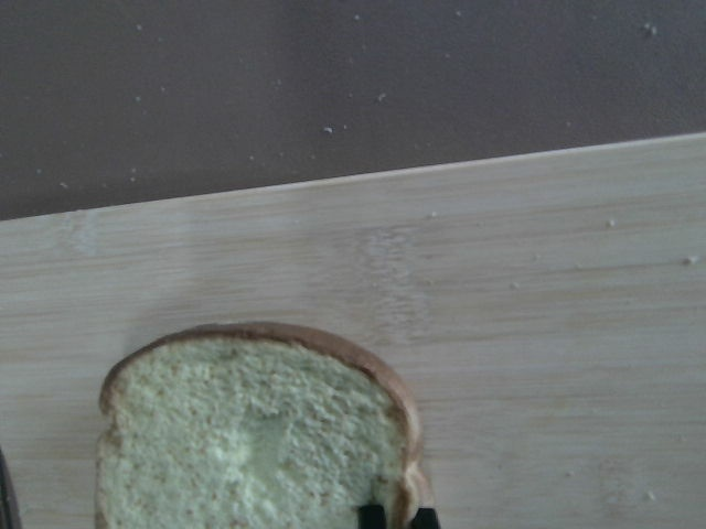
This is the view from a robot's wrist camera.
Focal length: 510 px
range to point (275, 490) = 152 mm
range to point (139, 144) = 195 mm
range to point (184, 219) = 177 mm
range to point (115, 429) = 161 mm
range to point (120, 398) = 161 mm
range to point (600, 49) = 161 mm
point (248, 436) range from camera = 154 mm
